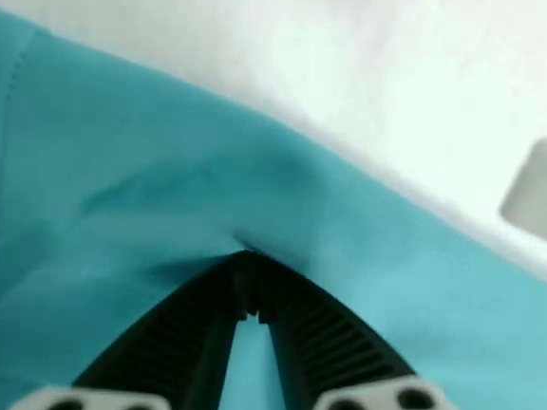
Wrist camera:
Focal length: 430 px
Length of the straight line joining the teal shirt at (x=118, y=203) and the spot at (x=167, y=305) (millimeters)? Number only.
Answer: 41
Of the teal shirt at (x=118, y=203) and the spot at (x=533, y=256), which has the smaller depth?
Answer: teal shirt at (x=118, y=203)
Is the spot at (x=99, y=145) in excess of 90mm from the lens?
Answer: Yep.
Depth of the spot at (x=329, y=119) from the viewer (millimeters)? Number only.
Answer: 139
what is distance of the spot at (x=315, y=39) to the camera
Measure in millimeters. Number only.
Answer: 133
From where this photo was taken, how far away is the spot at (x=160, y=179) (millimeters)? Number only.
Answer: 129
